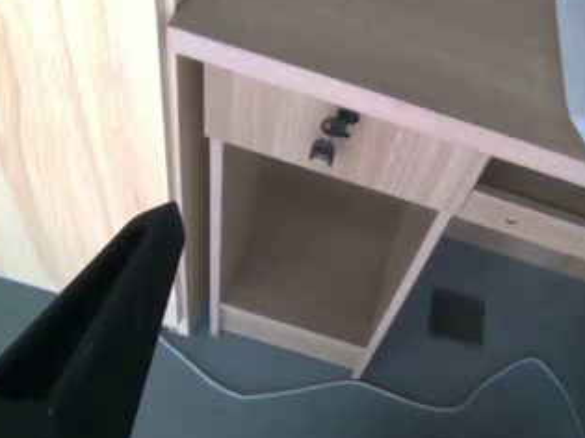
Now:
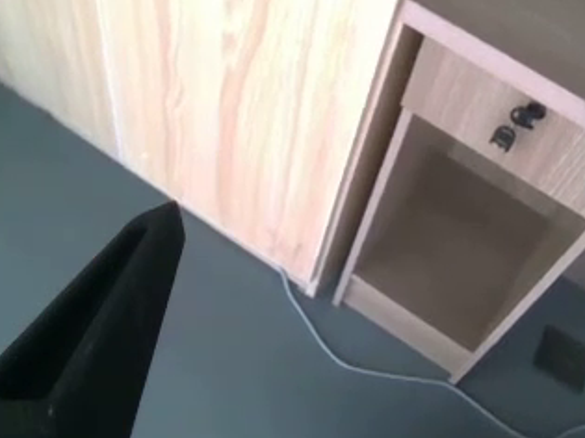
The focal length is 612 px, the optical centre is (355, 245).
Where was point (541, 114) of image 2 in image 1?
[354, 119]
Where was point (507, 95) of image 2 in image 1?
[313, 107]
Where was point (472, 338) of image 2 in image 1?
[362, 333]
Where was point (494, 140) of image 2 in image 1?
[314, 154]
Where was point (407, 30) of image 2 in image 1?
[182, 59]
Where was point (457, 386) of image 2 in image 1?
[361, 380]
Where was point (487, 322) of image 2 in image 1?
[372, 312]
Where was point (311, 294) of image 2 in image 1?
[184, 332]
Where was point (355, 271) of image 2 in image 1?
[222, 301]
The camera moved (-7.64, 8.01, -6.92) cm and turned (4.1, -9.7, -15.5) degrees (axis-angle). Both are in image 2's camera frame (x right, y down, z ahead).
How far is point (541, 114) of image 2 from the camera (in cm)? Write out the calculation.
Match in image 1: (354, 119)
Lens distortion: small
Corrected for the turn = (354, 119) rotated by (-4.1, 9.7, 15.5) degrees = (485, 180)
Disparity in y = 180 − 114 = 66 px
Pixels from centre = 180 − 245 = -65 px
Depth = (focal length × move down − pixels from centre × move ahead) / disparity = (612 × 8.01 − (-65) × (-6.92)) / 66 = (4902.12 − 449.8) / 66 = 4452.32 / 66 = 67.5 cm
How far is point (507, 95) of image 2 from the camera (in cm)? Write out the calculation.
Match in image 1: (313, 107)
Lens distortion: small
Corrected for the turn = (313, 107) rotated by (-4.1, 9.7, 15.5) degrees = (448, 159)
Disparity in y = 159 − 95 = 64 px
Pixels from centre = 159 − 245 = -86 px
Depth = (focal length × move down − pixels from centre × move ahead) / disparity = (612 × 8.01 − (-86) × (-6.92)) / 64 = (4902.12 − 595.12) / 64 = 4307 / 64 = 67.3 cm
